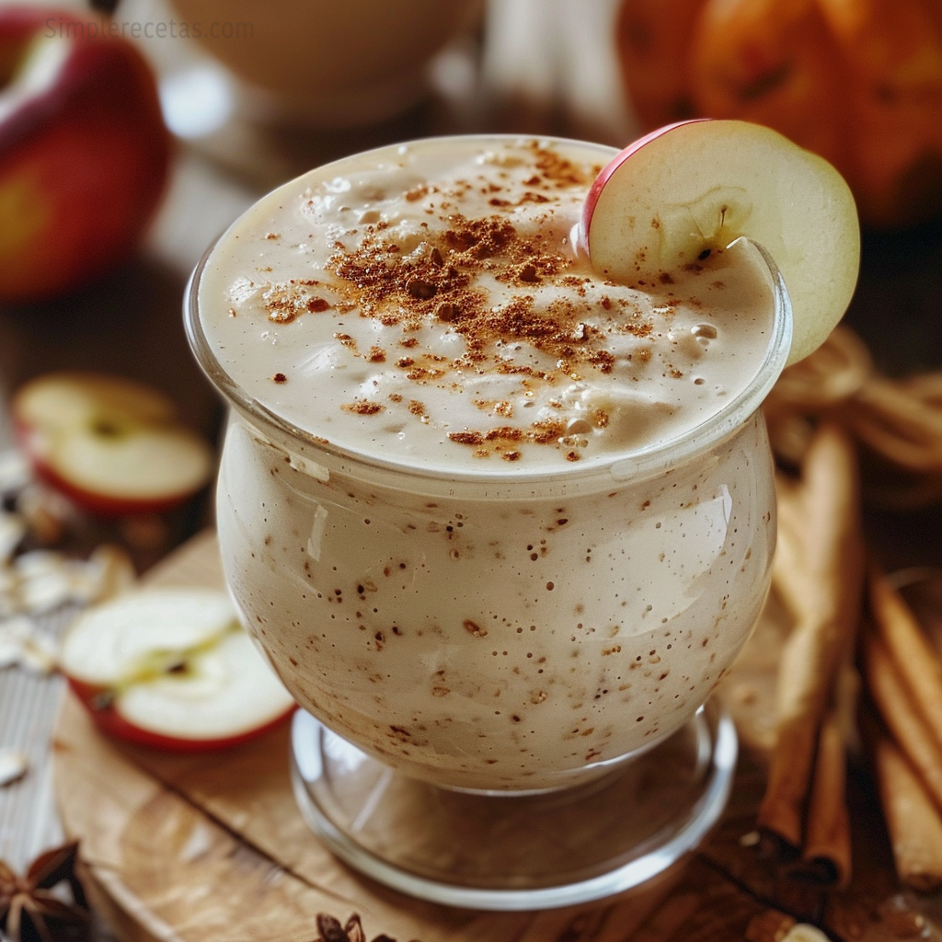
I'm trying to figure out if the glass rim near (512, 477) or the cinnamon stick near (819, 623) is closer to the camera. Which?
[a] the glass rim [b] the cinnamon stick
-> a
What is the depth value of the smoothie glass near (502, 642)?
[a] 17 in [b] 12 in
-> b
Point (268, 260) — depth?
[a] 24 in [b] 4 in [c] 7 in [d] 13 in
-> d
